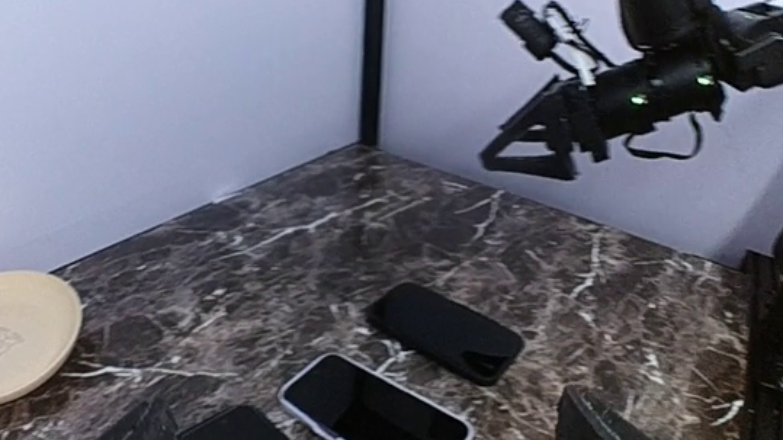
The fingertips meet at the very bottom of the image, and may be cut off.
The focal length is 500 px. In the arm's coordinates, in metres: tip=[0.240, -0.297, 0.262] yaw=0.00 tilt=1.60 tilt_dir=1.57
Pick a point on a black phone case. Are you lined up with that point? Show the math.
Black phone case: pixel (459, 337)
Where the gripper would land if lowered vertically: below the image
Offset right in the image ≈ 0.099 m
Offset up in the image ≈ 0.289 m
Image right, in the arm's axes = (cos(yaw), sin(yaw)) = (cos(0.00), sin(0.00)) = (1.000, 0.000)
Image up, in the arm's axes = (-sin(yaw), cos(yaw)) = (0.000, 1.000)
Move = offset right × image right + offset up × image up = 0.099 × (1.000, 0.000) + 0.289 × (0.000, 1.000) = (0.099, 0.289) m
Goal = tip + move = (0.240, -0.297) + (0.099, 0.289) = (0.339, -0.008) m
Distance to move = √(0.099² + 0.289²) = 0.305 m
Lined up (within 0.02 m)? 0.305 ≥ 0.02, so no
